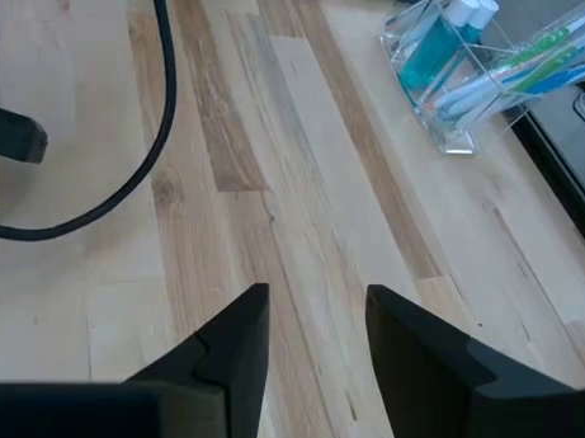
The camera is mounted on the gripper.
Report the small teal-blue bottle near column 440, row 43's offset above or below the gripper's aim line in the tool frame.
Up by 84 millimetres.
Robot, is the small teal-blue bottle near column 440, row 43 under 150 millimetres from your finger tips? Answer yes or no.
No.
